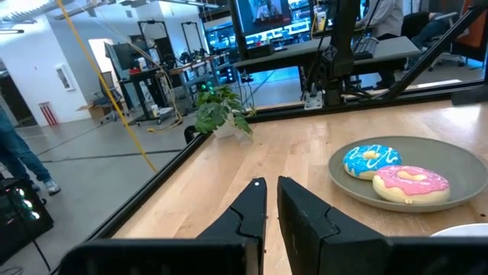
Query: For the fingertips to meet the tiny whitish-pink donut at (435,182), what sideways, vertical and forward/back shift is required? (in centimetres) Use signs: + is left and up and forward.
Result: -21.5, -9.2, 16.1
Query: How far must I push the gripper forward so the fingertips line up with the tiny blue donut at (368,157)? (in centimetres)
Result: 25.7
Query: Tell me the sideways offset of the tiny blue donut at (368,157) relative to the end effector. (in centimetres) Use signs: + is left.
Result: -18.1
Query: In this wrist-cam shot, is the grey plate at (429,153) on the left or the right side of the fingers?
Result: right
Query: What's the distance from my viewpoint to the grey plate at (429,153)? (in centimetres)
Result: 39.6
